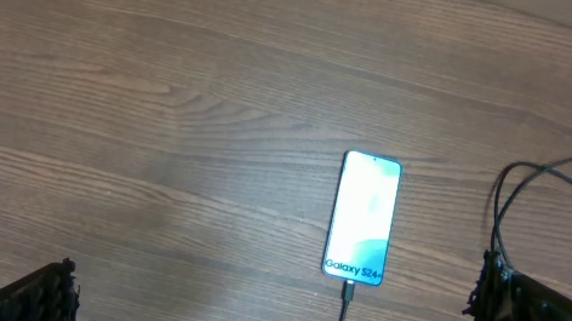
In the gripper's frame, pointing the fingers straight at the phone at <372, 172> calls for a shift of 14 cm to the right and 18 cm down.
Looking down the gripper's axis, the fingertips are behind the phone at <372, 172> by 37 cm.
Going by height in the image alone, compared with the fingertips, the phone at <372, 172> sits higher.
